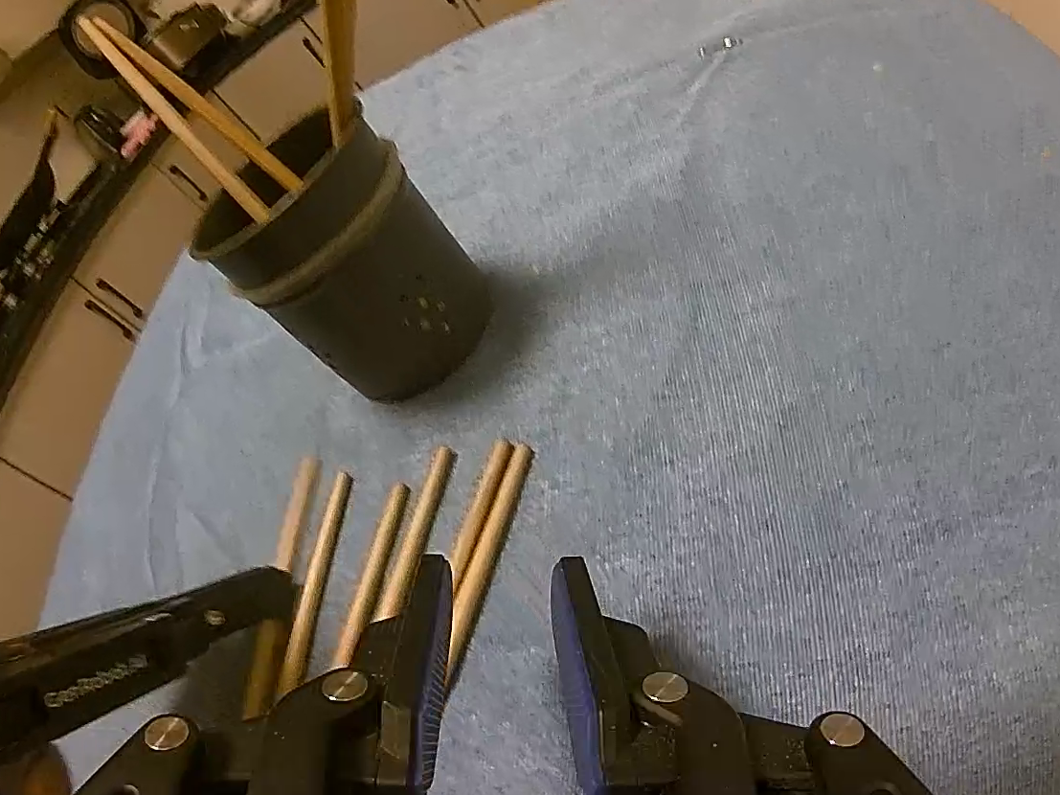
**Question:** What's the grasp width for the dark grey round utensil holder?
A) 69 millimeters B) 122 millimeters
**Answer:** A) 69 millimeters

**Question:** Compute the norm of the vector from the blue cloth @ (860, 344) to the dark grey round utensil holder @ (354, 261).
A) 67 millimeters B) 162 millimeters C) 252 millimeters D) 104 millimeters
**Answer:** B) 162 millimeters

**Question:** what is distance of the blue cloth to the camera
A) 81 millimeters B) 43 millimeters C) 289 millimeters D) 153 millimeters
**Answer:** D) 153 millimeters

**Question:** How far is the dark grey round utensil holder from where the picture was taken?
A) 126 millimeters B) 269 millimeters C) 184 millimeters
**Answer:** C) 184 millimeters

